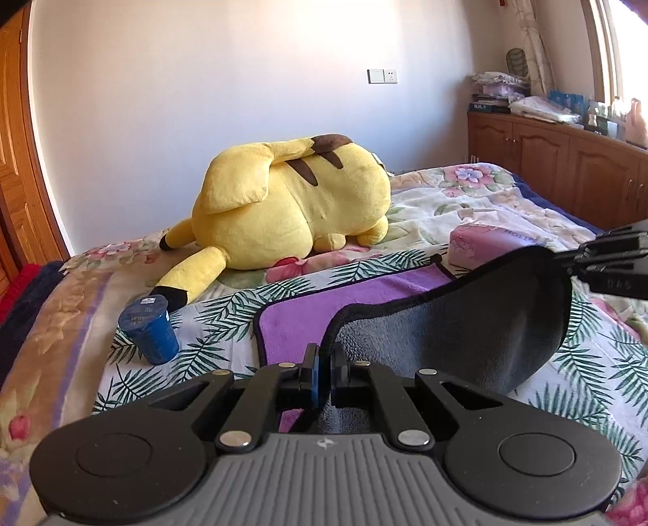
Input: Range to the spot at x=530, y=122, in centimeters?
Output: About 109.1 cm.
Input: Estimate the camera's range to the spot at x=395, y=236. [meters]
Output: About 0.593 m.
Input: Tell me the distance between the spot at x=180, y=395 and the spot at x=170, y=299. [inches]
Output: About 14.8 in.
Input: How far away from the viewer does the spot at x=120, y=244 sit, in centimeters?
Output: About 69.1 cm.
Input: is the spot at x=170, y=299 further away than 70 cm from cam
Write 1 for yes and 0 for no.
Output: 0
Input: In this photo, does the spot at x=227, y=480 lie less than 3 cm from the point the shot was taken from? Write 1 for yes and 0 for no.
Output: 0
